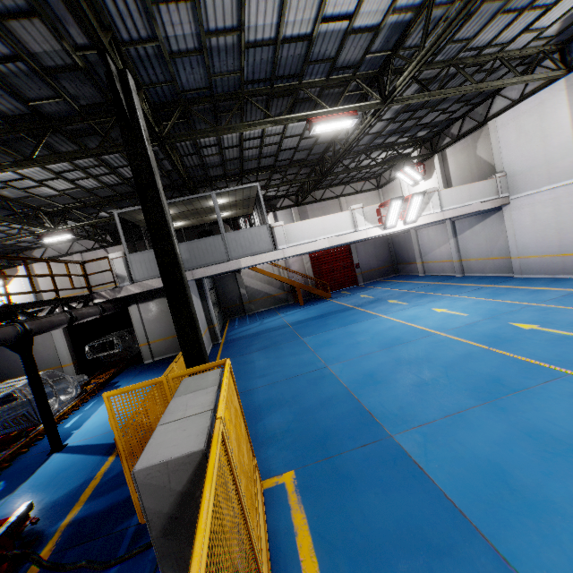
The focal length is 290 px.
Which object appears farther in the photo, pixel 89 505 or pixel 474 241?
pixel 474 241

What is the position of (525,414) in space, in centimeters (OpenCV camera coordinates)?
(421, 224, 504)

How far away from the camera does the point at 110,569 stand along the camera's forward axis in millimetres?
3986

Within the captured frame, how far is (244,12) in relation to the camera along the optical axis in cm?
632

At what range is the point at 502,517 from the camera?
344 cm

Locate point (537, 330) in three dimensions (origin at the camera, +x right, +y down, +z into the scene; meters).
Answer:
(7.17, 1.27, 8.18)

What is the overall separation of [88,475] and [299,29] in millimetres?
11732

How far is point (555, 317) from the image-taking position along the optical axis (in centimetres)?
880

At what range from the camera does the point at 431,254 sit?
840 inches

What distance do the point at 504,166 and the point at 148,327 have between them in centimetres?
2017

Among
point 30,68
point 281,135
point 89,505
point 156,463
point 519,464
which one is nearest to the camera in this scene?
point 156,463

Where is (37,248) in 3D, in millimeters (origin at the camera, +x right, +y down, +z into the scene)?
(-19052, -2907, 21891)

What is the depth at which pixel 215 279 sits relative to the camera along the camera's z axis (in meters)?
24.1

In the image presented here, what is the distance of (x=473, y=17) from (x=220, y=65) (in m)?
7.45

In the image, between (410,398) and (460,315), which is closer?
(410,398)

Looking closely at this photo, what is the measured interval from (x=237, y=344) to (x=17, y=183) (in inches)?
453

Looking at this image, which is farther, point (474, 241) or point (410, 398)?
point (474, 241)

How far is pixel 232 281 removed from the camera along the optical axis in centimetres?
2434

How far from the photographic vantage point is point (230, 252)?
12359mm

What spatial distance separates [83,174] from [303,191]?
14505mm

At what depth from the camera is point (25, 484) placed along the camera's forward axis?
6625 mm

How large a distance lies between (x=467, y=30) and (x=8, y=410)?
17.5 m

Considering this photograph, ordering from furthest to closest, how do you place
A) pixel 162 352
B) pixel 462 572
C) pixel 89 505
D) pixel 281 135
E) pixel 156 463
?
pixel 162 352 → pixel 281 135 → pixel 89 505 → pixel 462 572 → pixel 156 463
